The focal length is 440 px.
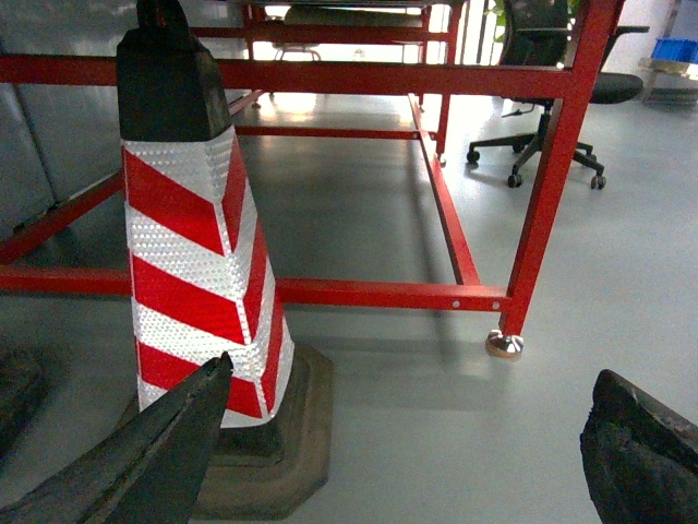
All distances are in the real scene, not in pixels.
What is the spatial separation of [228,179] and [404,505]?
53.9 centimetres

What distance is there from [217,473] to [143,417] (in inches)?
26.84

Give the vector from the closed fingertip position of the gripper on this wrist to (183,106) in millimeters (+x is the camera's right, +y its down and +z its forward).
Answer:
(-197, -203, 372)

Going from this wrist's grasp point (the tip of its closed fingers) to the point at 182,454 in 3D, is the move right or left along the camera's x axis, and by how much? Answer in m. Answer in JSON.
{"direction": "left", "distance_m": 0.041}

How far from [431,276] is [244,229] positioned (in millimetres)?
734

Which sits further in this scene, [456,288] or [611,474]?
[456,288]

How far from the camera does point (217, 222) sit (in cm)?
52.4

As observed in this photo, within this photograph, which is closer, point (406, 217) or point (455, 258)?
point (455, 258)

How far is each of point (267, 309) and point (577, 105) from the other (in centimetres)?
54.9

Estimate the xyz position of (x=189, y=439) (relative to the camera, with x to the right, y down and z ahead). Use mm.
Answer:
(-32, 32, 82)

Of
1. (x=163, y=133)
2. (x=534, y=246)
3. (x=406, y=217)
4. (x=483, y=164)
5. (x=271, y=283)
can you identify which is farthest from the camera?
(x=483, y=164)

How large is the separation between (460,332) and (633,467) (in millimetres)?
954

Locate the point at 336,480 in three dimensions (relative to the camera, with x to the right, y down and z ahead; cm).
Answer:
(-3.3, 33.2, 69.5)

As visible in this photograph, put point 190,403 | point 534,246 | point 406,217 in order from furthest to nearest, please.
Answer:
point 406,217, point 534,246, point 190,403

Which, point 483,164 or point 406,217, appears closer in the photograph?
point 406,217

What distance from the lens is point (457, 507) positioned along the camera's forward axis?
66.6 centimetres

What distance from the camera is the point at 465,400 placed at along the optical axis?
0.84m

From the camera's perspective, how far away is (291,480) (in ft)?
2.18

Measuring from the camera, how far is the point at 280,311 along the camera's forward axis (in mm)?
744

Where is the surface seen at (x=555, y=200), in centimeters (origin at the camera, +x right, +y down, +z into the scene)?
(34.5, -12.5, 76.1)

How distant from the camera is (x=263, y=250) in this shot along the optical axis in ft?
2.15

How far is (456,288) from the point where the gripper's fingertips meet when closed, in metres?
0.82

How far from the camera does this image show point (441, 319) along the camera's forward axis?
3.457ft

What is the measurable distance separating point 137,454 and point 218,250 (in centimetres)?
49.4

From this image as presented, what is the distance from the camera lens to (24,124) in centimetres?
124.7

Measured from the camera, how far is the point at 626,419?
0.08m

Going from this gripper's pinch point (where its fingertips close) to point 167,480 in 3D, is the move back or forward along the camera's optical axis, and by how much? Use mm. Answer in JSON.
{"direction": "back", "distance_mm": 25}
